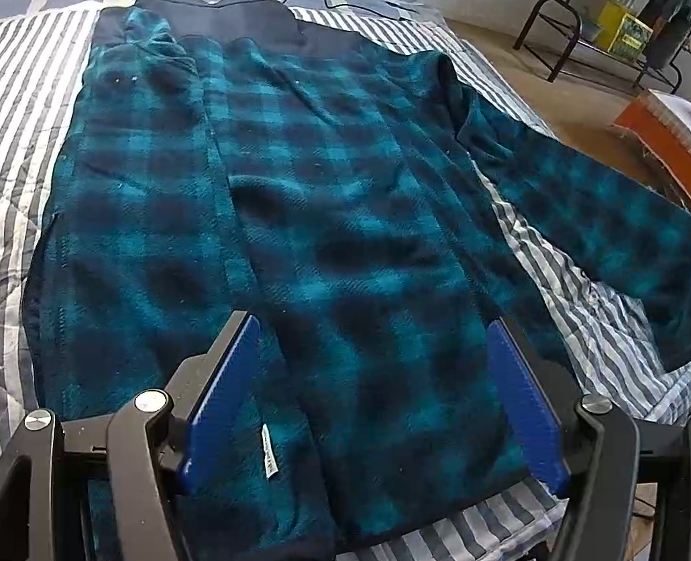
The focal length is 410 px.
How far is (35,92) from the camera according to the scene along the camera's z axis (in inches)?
12.95

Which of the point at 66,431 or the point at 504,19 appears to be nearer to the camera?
the point at 66,431

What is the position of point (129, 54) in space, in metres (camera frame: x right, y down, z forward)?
(-0.229, -0.221, 0.337)

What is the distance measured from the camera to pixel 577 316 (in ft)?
1.19

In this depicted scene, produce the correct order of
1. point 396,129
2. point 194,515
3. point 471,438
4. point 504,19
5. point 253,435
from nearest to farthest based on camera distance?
1. point 194,515
2. point 253,435
3. point 471,438
4. point 396,129
5. point 504,19

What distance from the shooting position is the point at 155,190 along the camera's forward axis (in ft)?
0.90

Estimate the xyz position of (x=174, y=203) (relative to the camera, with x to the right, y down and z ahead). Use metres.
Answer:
(-0.122, -0.051, 0.273)

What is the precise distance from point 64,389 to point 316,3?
76.9 cm

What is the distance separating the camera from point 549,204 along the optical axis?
419 mm

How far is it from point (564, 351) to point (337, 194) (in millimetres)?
241

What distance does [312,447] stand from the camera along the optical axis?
8.35 inches

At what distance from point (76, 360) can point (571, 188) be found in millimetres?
490

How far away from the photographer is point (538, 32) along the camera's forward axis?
192.9 cm

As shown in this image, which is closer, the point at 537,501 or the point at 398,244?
the point at 537,501

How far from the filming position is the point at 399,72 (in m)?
0.49

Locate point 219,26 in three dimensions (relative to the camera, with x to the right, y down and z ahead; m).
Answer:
(-0.173, -0.328, 0.453)

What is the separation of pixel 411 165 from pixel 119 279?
28.7 cm

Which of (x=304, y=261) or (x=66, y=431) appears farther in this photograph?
(x=304, y=261)

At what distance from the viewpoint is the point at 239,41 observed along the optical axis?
1.448ft

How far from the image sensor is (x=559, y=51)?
2.03 meters

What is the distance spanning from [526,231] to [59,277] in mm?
422

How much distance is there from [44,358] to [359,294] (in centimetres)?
21.6

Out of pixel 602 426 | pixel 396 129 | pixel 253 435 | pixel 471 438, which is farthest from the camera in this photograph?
pixel 396 129
